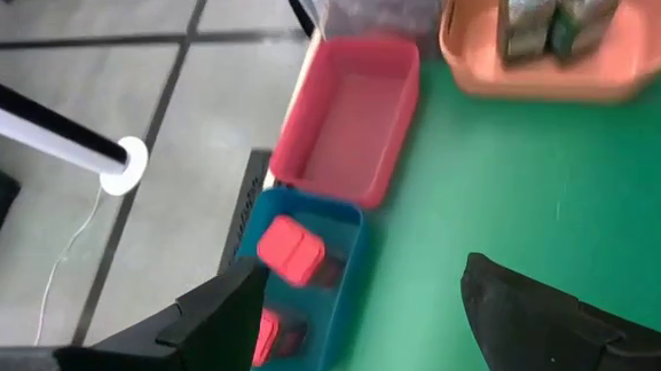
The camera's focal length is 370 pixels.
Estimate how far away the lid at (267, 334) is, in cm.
33.6
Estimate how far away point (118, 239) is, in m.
1.835
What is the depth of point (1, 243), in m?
2.171
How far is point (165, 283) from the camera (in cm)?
165.5
